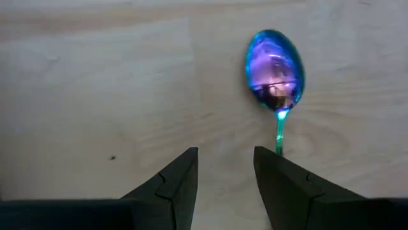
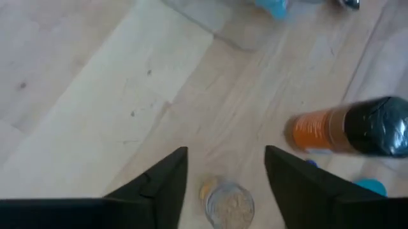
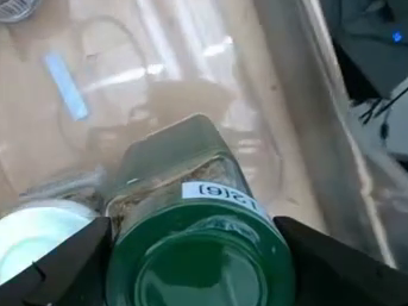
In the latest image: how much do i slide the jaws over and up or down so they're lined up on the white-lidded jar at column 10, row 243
Just 5 cm to the left and 1 cm down.
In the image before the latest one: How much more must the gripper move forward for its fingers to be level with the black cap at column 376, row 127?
Approximately 3 cm.
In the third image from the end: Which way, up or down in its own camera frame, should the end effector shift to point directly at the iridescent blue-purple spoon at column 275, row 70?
Up in the wrist-cam view.
